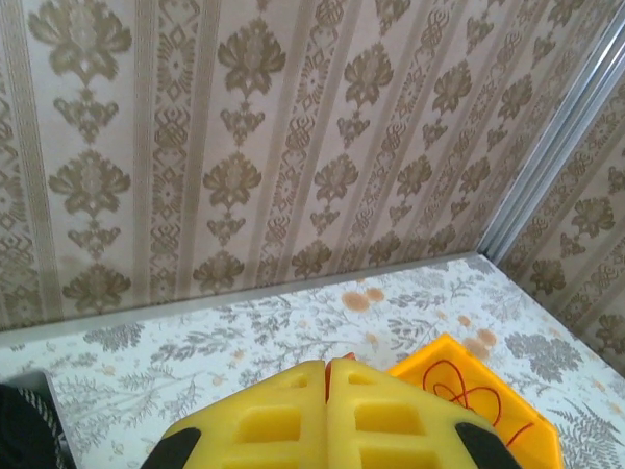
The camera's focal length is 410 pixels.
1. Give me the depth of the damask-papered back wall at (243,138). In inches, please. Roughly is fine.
17 inches
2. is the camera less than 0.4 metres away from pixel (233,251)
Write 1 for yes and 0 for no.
0
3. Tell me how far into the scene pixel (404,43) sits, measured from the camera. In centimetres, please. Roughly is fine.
45 centimetres
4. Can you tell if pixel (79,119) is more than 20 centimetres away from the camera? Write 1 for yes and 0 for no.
1
